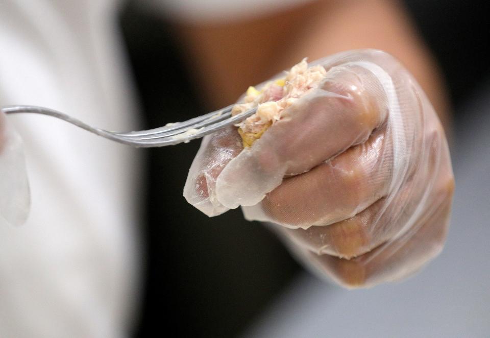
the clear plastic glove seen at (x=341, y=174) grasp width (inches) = 4.4
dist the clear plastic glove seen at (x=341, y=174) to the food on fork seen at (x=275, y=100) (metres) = 0.043
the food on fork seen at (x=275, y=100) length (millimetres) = 45
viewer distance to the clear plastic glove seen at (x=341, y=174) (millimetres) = 267
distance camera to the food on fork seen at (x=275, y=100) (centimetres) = 27.9
